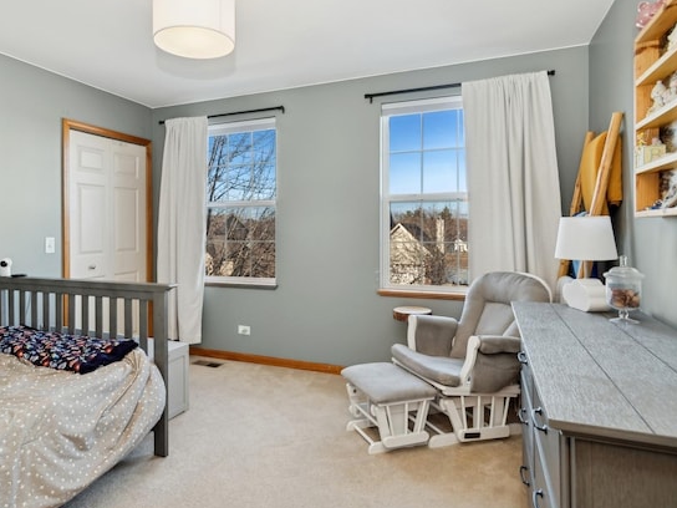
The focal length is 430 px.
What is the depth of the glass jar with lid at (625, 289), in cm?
174.1
